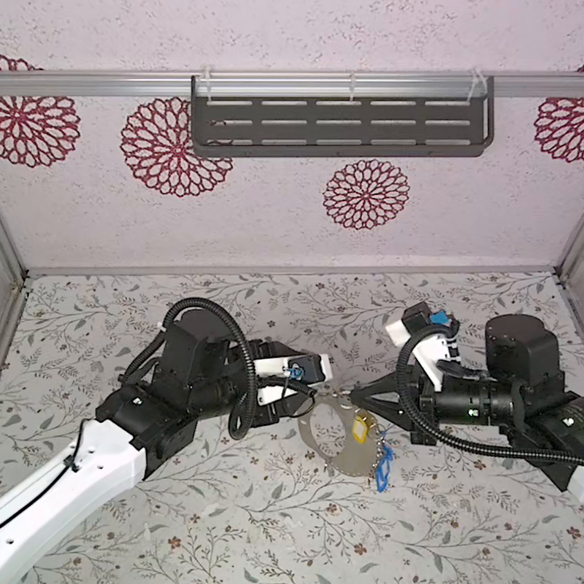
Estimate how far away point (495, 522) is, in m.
0.894
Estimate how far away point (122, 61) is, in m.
0.936
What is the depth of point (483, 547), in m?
0.872
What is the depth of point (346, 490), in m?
0.930
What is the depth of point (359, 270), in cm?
127.4
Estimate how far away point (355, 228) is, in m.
1.217
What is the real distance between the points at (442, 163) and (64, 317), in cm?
80.0
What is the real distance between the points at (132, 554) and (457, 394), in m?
0.543
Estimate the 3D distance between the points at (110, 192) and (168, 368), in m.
0.651
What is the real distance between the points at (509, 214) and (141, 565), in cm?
95.0
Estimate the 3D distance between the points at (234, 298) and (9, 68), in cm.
56.3
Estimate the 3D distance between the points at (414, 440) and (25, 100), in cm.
83.8
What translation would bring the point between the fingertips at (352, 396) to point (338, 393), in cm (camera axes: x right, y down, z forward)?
-1.6, -0.3, 1.1
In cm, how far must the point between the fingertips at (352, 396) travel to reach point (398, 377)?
6.5
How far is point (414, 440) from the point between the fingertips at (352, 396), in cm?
9.4
